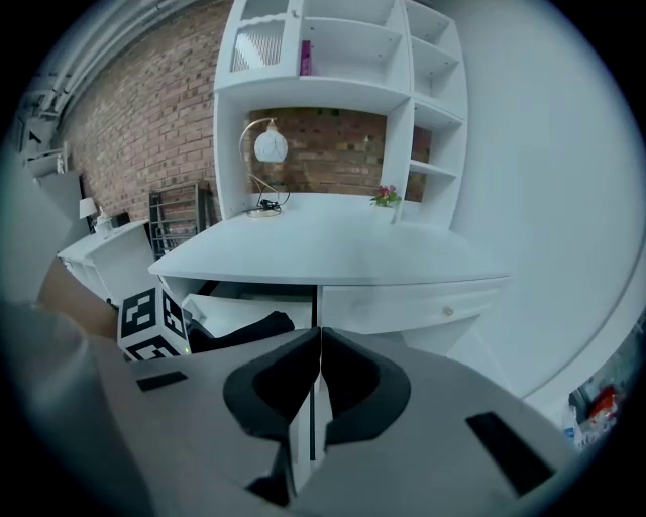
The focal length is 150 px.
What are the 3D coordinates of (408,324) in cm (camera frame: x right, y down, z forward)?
(19.5, 15.6, 30.7)

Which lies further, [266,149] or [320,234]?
[266,149]

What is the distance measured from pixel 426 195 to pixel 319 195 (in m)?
0.567

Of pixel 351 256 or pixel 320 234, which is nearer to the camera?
pixel 351 256

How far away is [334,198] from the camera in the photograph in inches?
29.26

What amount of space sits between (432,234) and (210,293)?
0.788 meters

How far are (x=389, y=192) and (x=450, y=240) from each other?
0.287 m

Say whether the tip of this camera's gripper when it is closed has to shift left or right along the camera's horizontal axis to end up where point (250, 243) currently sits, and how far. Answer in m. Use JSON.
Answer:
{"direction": "left", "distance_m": 0.173}

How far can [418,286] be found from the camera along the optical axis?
26.3cm

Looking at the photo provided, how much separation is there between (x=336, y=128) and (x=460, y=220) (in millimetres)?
726

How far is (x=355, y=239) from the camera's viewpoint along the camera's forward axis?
1.315ft

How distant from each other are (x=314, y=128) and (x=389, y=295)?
2.628ft

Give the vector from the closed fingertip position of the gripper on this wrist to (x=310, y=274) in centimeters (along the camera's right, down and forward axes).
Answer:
(-1.5, -2.3, 15.4)

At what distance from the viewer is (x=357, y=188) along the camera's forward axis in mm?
780

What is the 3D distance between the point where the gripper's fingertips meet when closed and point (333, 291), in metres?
0.147

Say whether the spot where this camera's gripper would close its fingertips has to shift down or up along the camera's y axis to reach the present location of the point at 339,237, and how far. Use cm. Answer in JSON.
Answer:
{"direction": "up", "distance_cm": 10.4}

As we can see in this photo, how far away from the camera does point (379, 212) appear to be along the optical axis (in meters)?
0.548

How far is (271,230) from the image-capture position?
439mm

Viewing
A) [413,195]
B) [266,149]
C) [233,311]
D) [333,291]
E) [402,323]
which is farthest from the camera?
[413,195]

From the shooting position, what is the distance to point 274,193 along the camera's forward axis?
71.2cm

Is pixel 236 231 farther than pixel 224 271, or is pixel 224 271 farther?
pixel 236 231

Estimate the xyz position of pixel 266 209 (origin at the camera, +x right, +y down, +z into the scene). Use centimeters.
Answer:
(-22.9, -19.3, 58.8)

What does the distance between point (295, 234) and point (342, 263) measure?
181 millimetres

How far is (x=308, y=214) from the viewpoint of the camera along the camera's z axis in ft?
1.983

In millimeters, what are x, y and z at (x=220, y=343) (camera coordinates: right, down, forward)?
(-170, 144, 204)

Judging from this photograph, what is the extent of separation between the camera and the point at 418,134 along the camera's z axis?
617 millimetres

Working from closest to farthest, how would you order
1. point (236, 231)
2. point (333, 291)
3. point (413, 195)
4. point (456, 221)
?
point (333, 291), point (236, 231), point (456, 221), point (413, 195)
